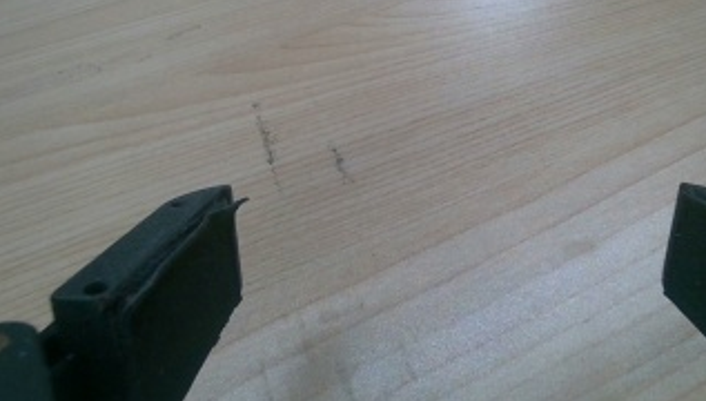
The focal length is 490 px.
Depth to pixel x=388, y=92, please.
0.175 m
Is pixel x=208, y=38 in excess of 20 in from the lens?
No
